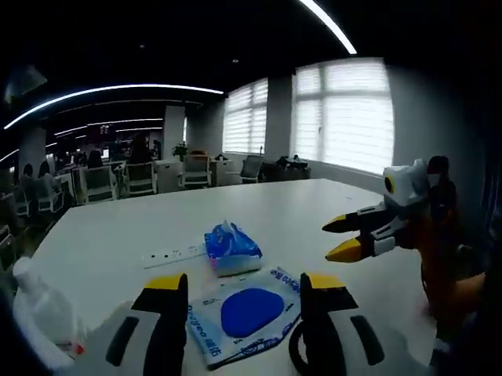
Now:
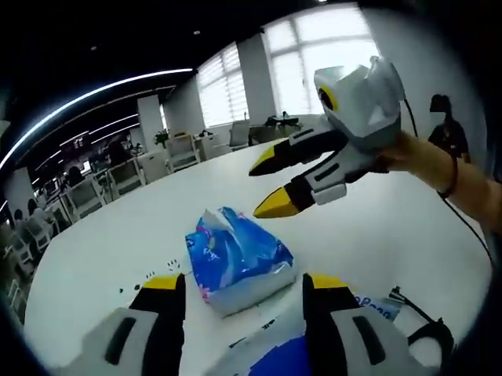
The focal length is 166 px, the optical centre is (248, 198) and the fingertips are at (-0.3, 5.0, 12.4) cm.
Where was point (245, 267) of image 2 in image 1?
[237, 250]
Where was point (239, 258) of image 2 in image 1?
[235, 246]
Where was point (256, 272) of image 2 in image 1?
[243, 253]
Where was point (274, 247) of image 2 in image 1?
[253, 246]
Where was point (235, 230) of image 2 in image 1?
[236, 234]
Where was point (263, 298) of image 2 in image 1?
[242, 272]
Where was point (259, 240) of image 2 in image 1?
[246, 241]
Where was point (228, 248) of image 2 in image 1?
[230, 241]
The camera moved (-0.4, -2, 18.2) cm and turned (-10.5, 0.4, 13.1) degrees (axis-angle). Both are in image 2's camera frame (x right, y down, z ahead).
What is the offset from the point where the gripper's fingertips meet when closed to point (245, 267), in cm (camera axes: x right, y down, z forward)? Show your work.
Same point in image 1: (237, 250)
Lens distortion: small
Corrected for the turn = (237, 250) rotated by (10.5, -0.4, -13.1) degrees = (245, 220)
Parallax in y = 220 - 267 = -47 px
Pixels from centre = 220 - 198 = 22 px
Depth = (focal length × move down - pixels from centre × move ahead) / parallax = (166 × (-2) - 22 × 18.2) / (-47) = (-332 - 400.4) / (-47) = -732.4 / (-47) = 15.6 cm
Right of the camera ≈ -0.3 cm
Down from the camera ≈ 6.9 cm
Offset = (right, down, depth) - fingertips = (-0.3, 6.9, 15.6) - (-0.3, 5.0, 12.4) = (0.0, 1.9, 3.2) cm
If I closed now, would that point be between the fingertips? no
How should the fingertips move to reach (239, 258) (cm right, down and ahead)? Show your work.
Same point in image 1: (235, 246)
Lens distortion: small
Corrected for the turn = (235, 246) rotated by (10.5, -0.4, -13.1) degrees = (242, 216)
Parallax in y = 216 - 258 = -42 px
Pixels from centre = 216 - 198 = 18 px
Depth = (focal length × move down - pixels from centre × move ahead) / parallax = (166 × (-2) - 18 × 18.2) / (-42) = (-332 - 327.6) / (-42) = -659.6 / (-42) = 15.7 cm
Right of the camera ≈ -0.9 cm
Down from the camera ≈ 6.0 cm
Offset = (right, down, depth) - fingertips = (-0.9, 6.0, 15.7) - (-0.3, 5.0, 12.4) = (-0.6, 1.0, 3.3) cm
If I closed now, would that point be between the fingertips? no
